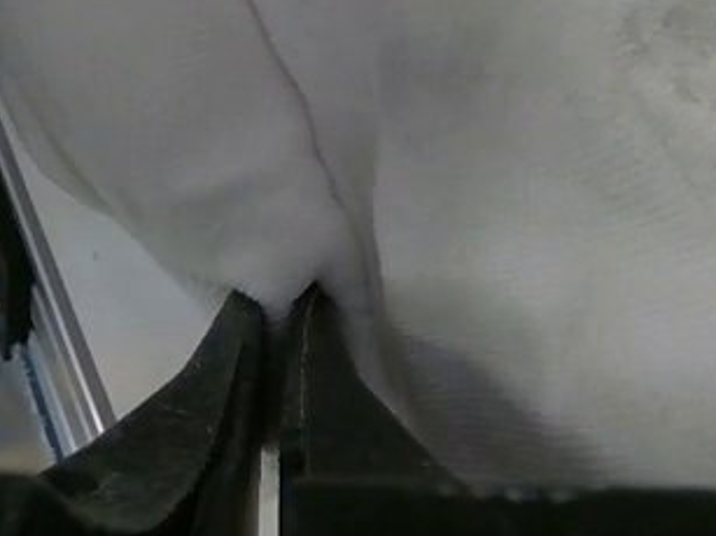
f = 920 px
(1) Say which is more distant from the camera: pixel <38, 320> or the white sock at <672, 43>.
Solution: Pixel <38, 320>, it's more distant.
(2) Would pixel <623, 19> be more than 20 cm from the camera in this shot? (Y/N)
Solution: N
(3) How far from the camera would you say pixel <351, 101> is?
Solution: I'd estimate 14.4 cm.
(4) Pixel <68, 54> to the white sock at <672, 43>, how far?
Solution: Around 8.2 cm.
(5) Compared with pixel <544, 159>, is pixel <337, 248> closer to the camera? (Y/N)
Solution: N
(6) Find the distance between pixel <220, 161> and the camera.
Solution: 13.8 cm from the camera.
